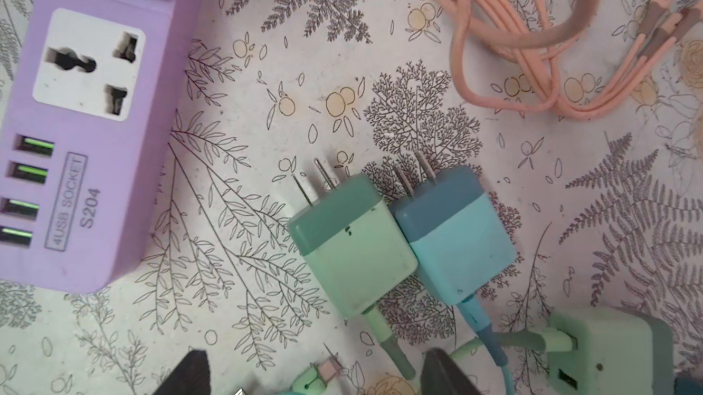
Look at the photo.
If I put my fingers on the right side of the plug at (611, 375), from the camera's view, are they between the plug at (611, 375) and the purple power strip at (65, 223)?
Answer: no
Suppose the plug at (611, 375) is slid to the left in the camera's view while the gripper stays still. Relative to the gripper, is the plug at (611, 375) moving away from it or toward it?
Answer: toward it
